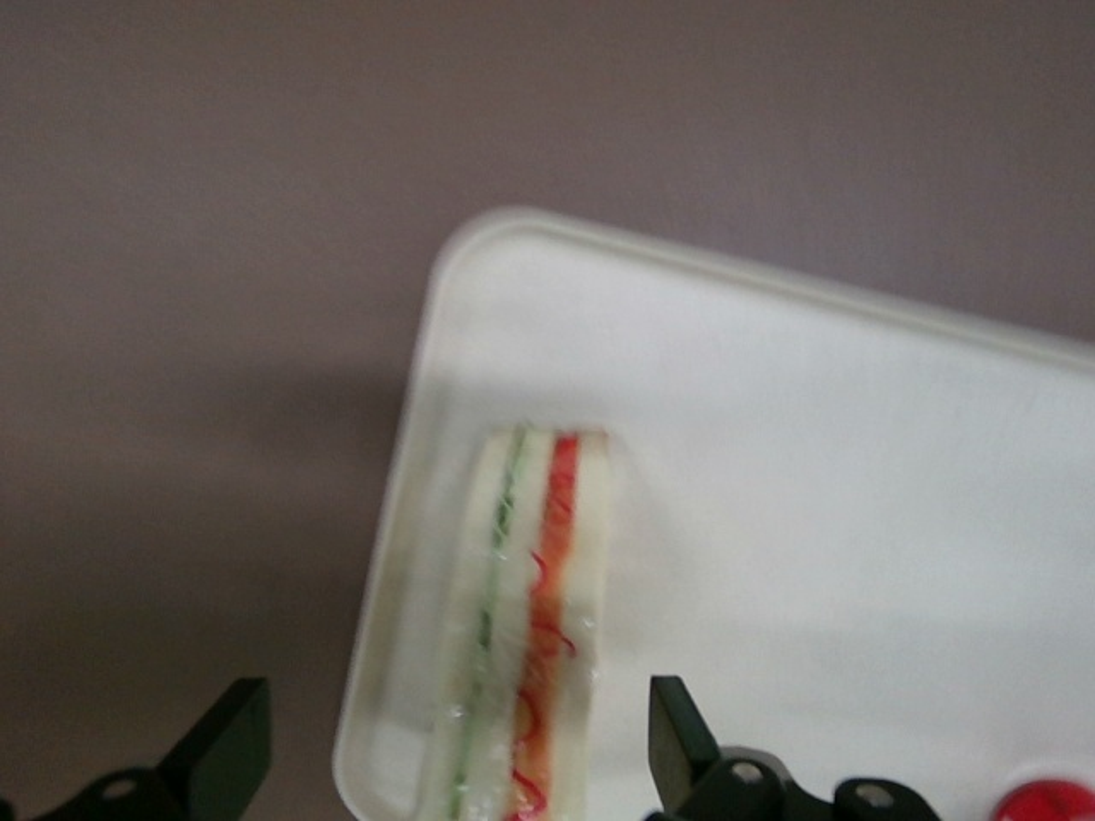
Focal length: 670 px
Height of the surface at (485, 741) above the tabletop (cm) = 8
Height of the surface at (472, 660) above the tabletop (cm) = 6
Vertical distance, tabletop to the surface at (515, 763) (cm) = 8
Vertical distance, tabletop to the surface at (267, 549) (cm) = 0
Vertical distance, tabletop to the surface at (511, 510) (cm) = 3
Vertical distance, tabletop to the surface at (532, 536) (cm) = 4
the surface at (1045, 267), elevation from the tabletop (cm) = 0
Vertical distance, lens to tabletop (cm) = 26
